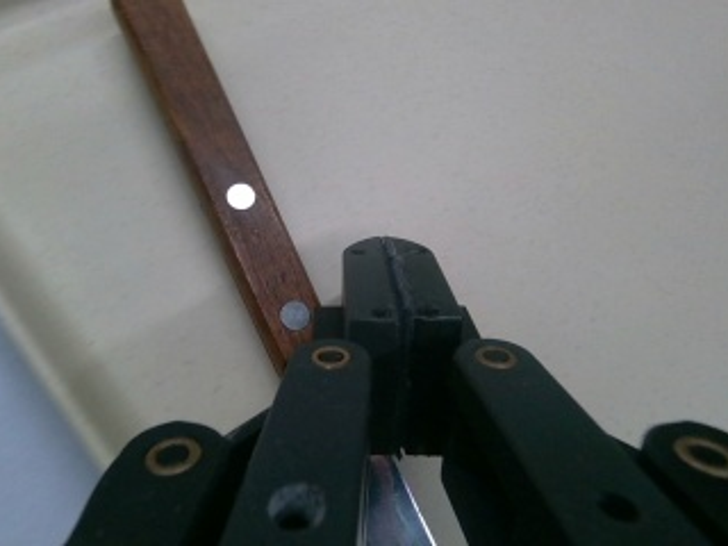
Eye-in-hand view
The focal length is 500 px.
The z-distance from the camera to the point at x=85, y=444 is 91 mm.
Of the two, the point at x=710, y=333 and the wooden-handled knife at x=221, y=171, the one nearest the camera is the wooden-handled knife at x=221, y=171.
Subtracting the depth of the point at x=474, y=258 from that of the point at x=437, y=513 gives -26 mm.
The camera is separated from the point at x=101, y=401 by 95 mm.
